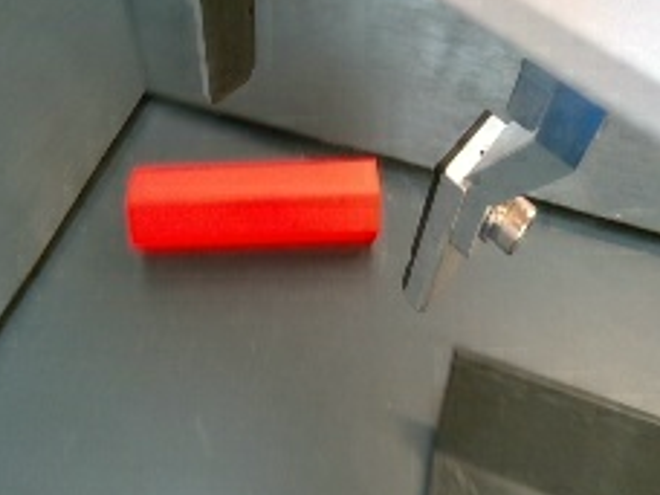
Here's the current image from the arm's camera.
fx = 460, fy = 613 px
Find the depth of the red bar. (in centimeters) Answer: 26.7
Longest side of the red bar — how long, in centimeters? Answer: 14.8
